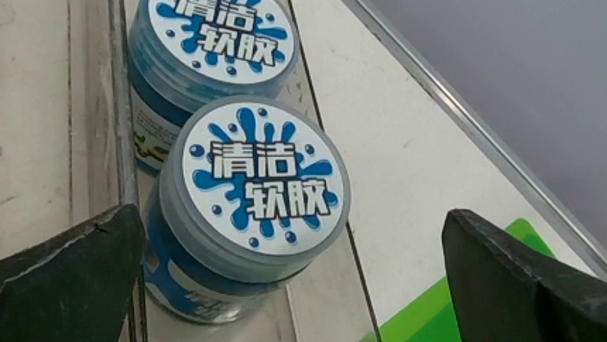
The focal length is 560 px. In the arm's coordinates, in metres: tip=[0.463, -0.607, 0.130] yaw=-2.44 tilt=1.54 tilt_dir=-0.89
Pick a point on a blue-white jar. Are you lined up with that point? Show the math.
Blue-white jar: at (212, 36)
Where the gripper would land if it went straight down: (242, 273)
Offset right in the image ≈ -0.024 m
Offset up in the image ≈ 0.085 m
Image right, in the arm's axes = (cos(yaw), sin(yaw)) = (cos(-2.44), sin(-2.44)) = (-0.764, -0.645)
Image up, in the arm's axes = (-sin(yaw), cos(yaw)) = (0.645, -0.764)
Move = offset right × image right + offset up × image up = -0.024 × (-0.764, -0.645) + 0.085 × (0.645, -0.764) = (0.073, -0.049) m
Goal = tip + move = (0.463, -0.607) + (0.073, -0.049) = (0.536, -0.656) m
Length of the move = √(0.073² + (-0.049)²) = 0.088 m
Lined up (within 0.02 m)? 0.088 ≥ 0.02, so no
